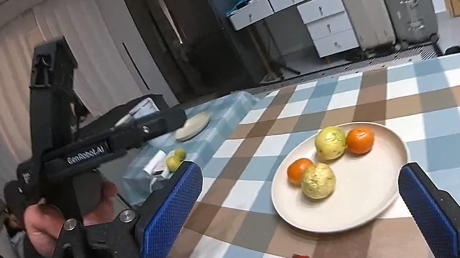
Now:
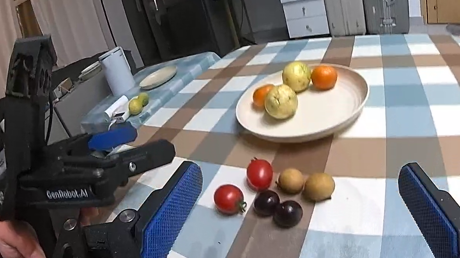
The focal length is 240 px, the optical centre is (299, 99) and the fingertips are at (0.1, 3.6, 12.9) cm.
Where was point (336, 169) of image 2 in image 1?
out of view
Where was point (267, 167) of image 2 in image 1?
out of view
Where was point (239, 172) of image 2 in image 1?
out of view
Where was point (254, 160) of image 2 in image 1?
[295, 257]
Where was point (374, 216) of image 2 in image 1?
out of view
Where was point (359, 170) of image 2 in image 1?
out of view
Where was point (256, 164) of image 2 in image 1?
out of view
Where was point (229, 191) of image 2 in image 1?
out of view
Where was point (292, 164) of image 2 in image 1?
[333, 254]
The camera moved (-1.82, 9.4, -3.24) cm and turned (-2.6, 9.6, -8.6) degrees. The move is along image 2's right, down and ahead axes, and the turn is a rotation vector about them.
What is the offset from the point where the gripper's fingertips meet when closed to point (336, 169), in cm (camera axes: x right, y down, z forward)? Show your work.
Match in image 1: out of view, so can't triangulate
Estimated depth ≈ 25.6 cm
Right of the camera ≈ 4.1 cm
Down from the camera ≈ 7.8 cm
Offset = (right, down, depth) − fingertips = (4.1, 7.8, 25.6) − (0.1, 3.6, 12.9) = (4.0, 4.2, 12.7) cm
Between the fingers? no
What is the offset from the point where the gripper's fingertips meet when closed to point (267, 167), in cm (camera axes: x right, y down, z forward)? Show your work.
Match in image 1: out of view, so can't triangulate
Estimated depth ≈ 25.0 cm
Right of the camera ≈ -3.5 cm
Down from the camera ≈ 7.4 cm
Offset = (right, down, depth) − fingertips = (-3.5, 7.4, 25.0) − (0.1, 3.6, 12.9) = (-3.6, 3.8, 12.1) cm
Between the fingers? no
